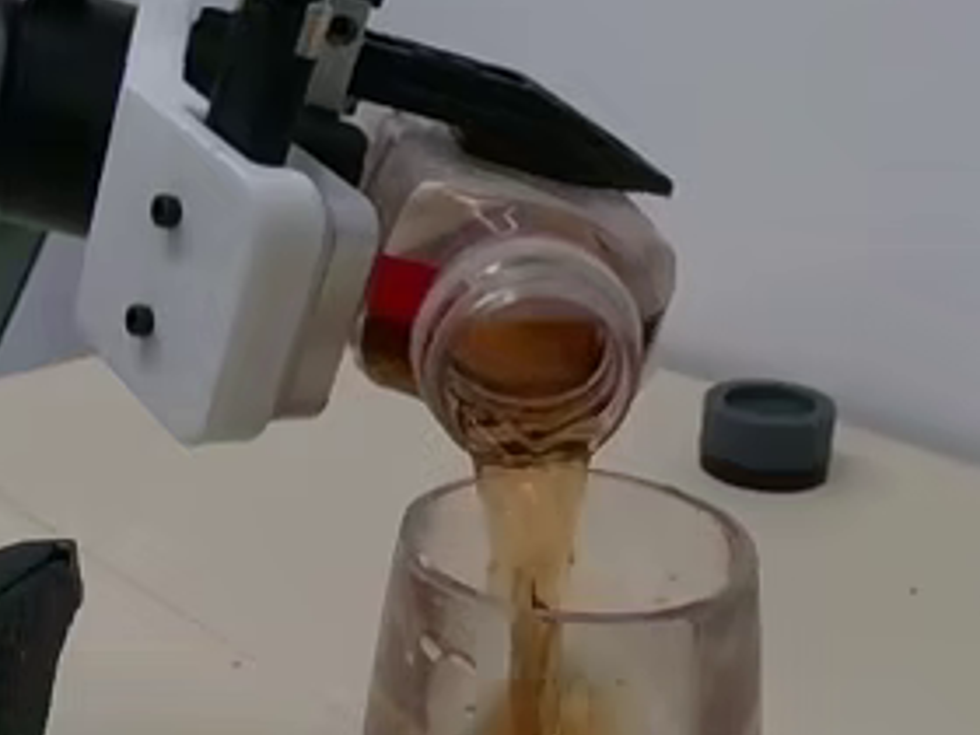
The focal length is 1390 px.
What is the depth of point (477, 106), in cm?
25.4
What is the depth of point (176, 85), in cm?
23.8
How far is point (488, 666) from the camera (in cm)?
22.0
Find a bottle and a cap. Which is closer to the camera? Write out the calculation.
Bottle: at (516, 295), depth ≈ 23.1 cm
Cap: at (764, 428), depth ≈ 66.0 cm
Compare the depths: 23.1 < 66.0
Closer to the camera: bottle
